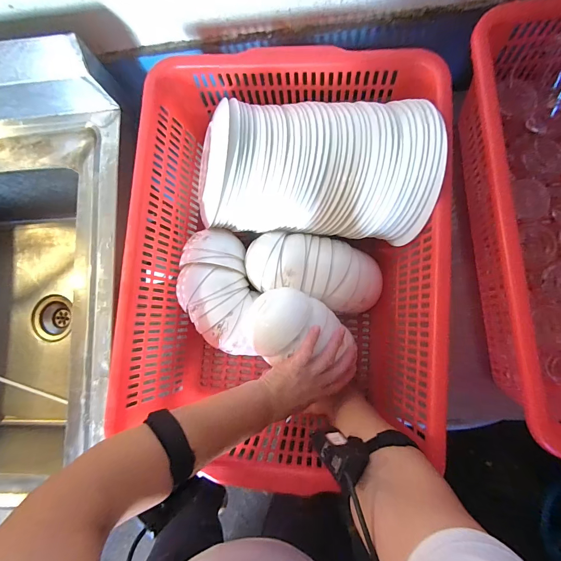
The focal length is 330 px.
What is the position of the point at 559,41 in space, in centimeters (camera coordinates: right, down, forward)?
(40.0, -34.3, 47.0)

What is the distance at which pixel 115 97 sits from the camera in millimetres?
546

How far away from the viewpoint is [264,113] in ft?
1.573

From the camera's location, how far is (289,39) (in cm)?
53.1

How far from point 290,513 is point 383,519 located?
1.373 feet

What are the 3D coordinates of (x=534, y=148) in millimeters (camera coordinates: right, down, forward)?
(392, -204, 507)

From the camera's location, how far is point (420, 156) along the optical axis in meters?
0.424

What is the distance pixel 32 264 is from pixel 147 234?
0.542 metres

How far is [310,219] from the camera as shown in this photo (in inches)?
20.04

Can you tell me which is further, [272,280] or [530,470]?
[530,470]

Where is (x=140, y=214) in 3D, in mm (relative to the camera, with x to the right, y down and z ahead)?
(-203, -95, 475)

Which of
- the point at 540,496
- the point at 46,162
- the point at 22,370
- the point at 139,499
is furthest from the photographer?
the point at 540,496

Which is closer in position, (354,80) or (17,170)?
(354,80)

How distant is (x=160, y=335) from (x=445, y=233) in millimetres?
445

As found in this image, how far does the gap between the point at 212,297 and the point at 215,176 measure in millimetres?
188

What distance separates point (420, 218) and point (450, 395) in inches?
14.91

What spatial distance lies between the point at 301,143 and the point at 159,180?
22.8 cm

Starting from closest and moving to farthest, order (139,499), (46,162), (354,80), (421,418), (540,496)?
(139,499) < (421,418) < (354,80) < (46,162) < (540,496)

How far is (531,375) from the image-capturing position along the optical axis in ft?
1.265

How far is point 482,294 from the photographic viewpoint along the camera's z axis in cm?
55.1

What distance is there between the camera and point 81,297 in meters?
0.538

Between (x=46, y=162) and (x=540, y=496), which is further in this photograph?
(x=540, y=496)

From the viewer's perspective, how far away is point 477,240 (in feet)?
1.793
